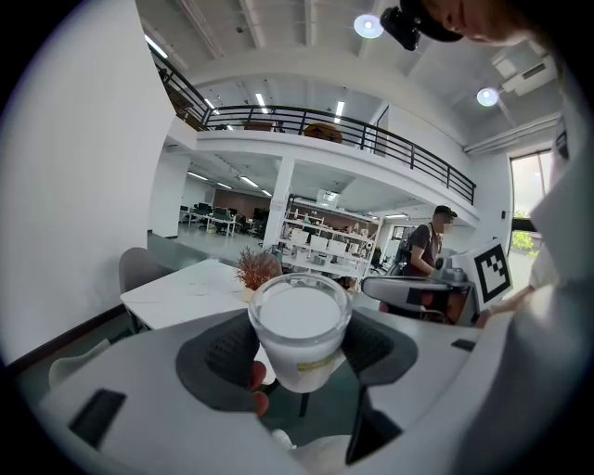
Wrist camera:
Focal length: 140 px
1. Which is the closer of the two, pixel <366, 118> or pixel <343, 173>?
I'd say pixel <343, 173>.
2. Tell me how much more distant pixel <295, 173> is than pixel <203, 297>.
by 3.40 m
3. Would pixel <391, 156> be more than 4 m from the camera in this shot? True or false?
False.
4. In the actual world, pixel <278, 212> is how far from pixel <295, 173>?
About 2.01 m.
